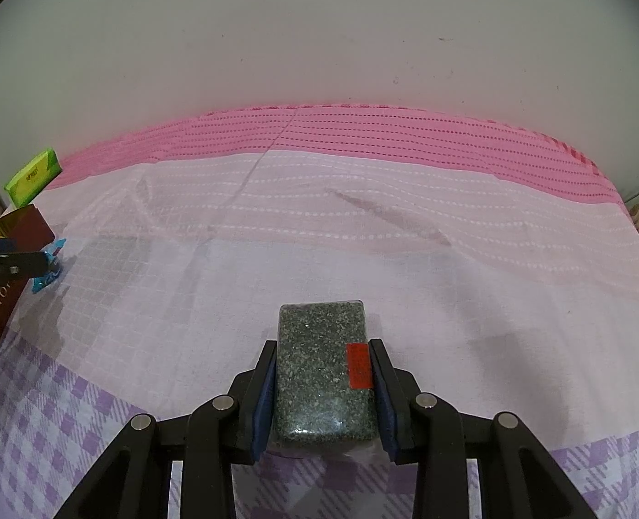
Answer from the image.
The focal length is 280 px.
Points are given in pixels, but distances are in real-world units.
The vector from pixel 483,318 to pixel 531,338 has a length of 0.03m.
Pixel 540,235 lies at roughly 0.18m from the camera.
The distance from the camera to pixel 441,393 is 0.11m.
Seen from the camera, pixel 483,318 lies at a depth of 0.13m.
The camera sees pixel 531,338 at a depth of 0.12m.
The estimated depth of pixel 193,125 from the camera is 0.35m.
